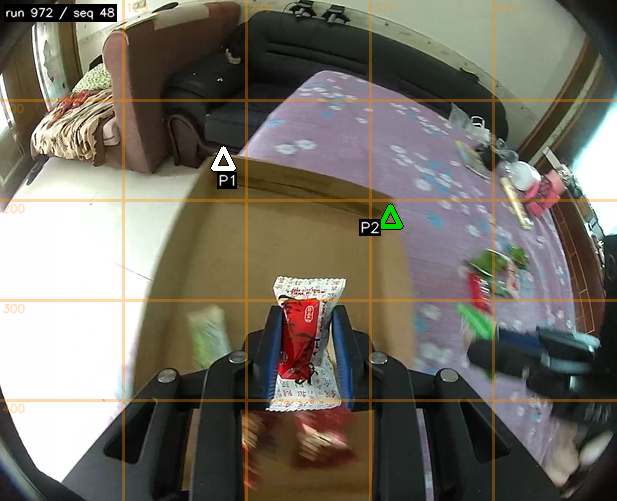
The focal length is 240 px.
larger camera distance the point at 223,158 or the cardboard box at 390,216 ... The cardboard box at 390,216.
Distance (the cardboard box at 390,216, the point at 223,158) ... 0.18 m.
